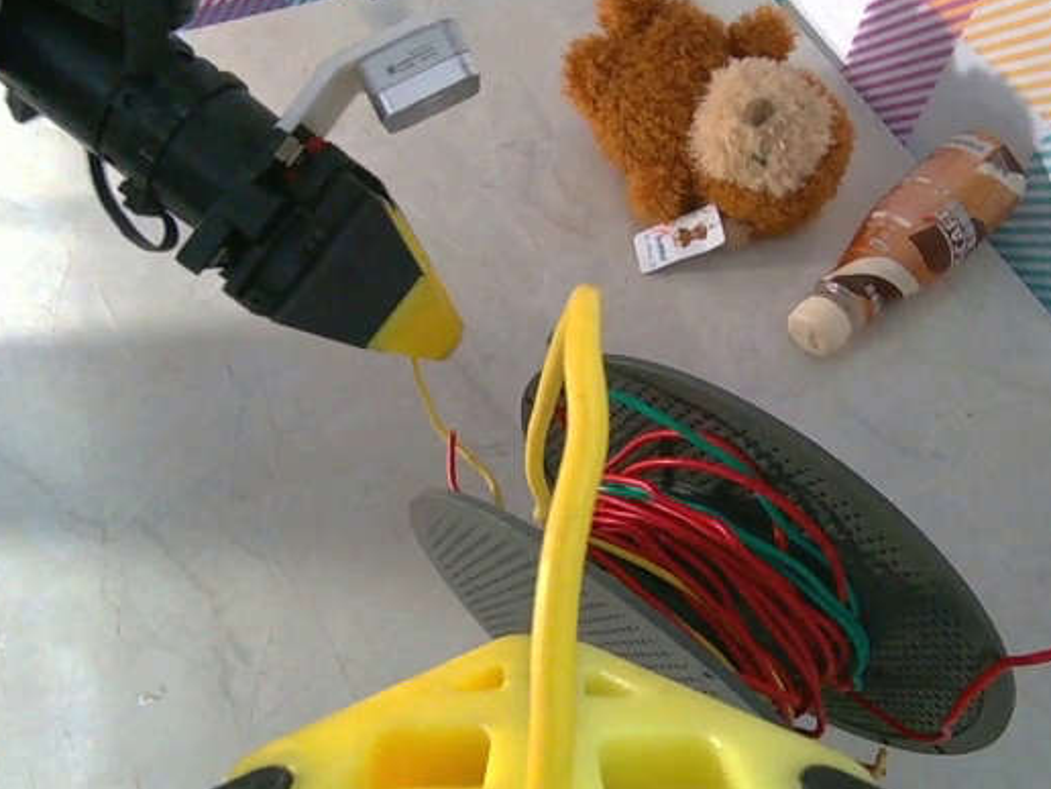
In the camera's view, should the gripper head right or left to get from the bottle near column 966, row 188 to the teddy bear? -> left
If motion from the bottle near column 966, row 188's position to the teddy bear's position continued one more equal step, would it end up to the left or right of the teddy bear? -> left
